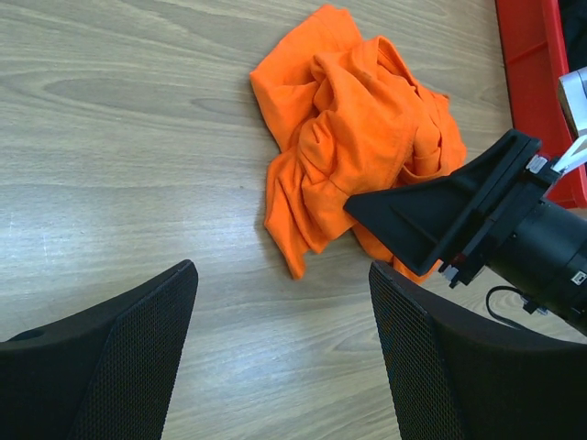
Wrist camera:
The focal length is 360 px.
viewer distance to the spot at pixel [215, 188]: 0.280m
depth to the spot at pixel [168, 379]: 0.119m
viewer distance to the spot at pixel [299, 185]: 0.287m
